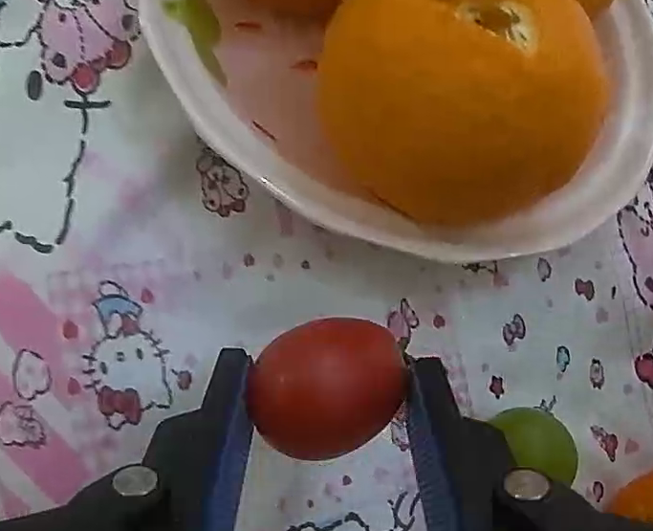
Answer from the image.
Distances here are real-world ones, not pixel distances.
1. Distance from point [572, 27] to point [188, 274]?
4.9 inches
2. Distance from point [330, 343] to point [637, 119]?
6.1 inches
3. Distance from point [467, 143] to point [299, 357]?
2.5 inches
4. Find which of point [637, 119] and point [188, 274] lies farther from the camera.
point [637, 119]
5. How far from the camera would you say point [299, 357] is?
4.5 inches
